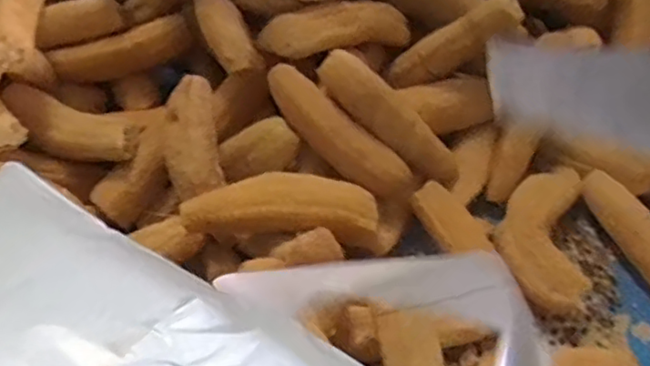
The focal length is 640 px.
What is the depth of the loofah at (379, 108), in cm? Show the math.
Edge pixels: (323, 59), (457, 177)
True span ≈ 24.9 cm
Span in pixels = √((457 - 323)² + (177 - 59)²) = 179 px
Distance from the camera = focal length × true span / span in pixels = 640 × 24.9 / 179 = 89.0 cm
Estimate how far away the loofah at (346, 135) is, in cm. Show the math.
Edge pixels: (267, 76), (403, 193)
True span ≈ 24.7 cm
Span in pixels = √((403 - 267)² + (193 - 76)²) = 179 px
Distance from the camera = focal length × true span / span in pixels = 640 × 24.7 / 179 = 88.3 cm
